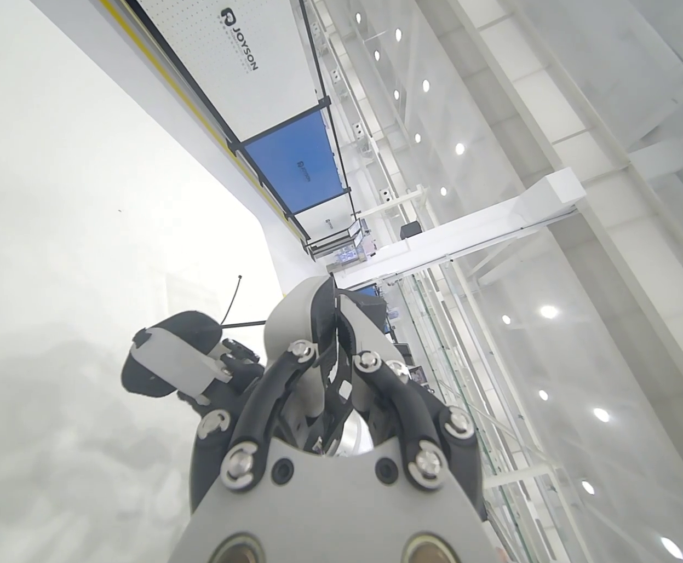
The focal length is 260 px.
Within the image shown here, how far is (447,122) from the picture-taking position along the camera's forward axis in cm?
366.5

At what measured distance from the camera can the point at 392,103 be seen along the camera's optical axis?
15.464ft

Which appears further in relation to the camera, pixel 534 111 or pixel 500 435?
pixel 500 435

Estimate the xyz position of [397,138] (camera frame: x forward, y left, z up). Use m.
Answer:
(4.784, -1.031, 2.624)

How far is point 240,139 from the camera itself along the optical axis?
2.190 meters

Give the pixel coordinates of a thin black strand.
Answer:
(233,303)

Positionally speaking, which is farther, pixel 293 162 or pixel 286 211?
pixel 286 211

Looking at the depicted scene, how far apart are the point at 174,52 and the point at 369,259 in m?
2.612

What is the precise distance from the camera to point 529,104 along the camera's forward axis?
235.1 cm

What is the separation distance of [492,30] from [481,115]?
774mm

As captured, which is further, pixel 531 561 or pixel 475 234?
pixel 531 561

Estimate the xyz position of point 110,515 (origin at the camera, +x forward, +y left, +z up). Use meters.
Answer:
(0.158, 0.171, -0.173)

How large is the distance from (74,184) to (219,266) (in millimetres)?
242

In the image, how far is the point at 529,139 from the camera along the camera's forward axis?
2.619 metres

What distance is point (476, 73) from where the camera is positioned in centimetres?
293.9

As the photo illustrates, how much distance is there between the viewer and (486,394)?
181.45 inches

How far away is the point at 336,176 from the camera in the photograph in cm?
297.2

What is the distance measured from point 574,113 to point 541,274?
1.639 metres
